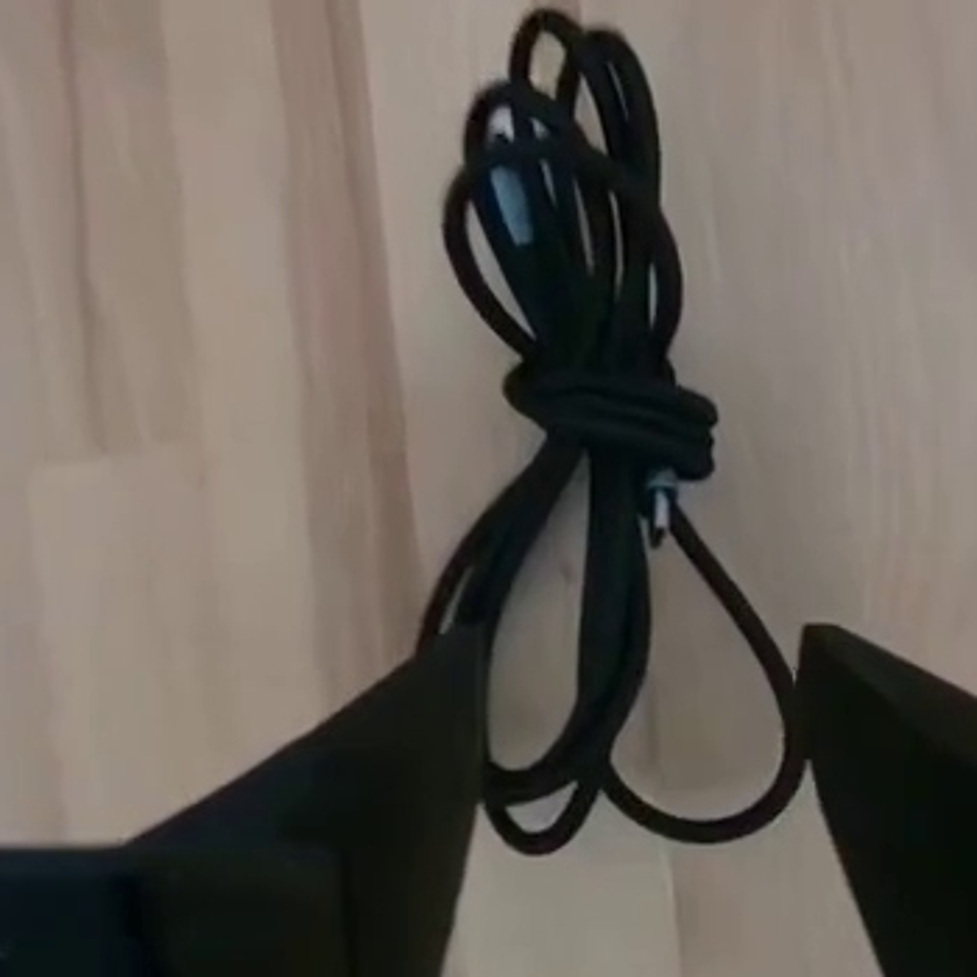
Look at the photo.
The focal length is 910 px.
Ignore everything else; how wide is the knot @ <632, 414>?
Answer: About 1.3 centimetres, judging by the image.
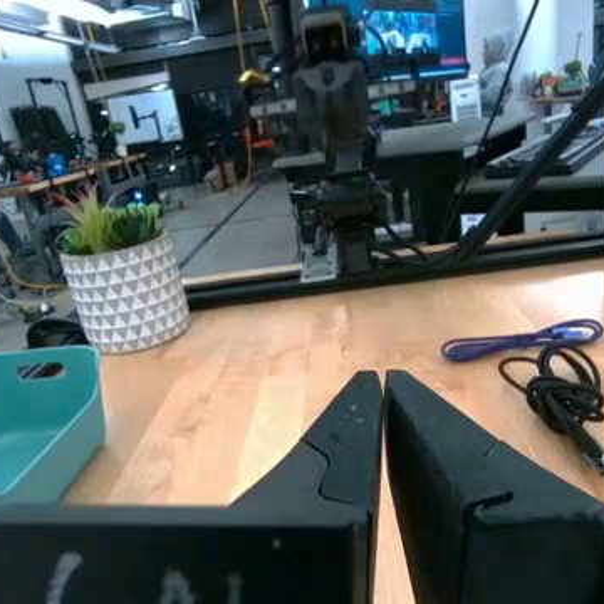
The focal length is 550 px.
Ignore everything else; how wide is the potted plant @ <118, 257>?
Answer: About 12.4 centimetres, judging by the image.
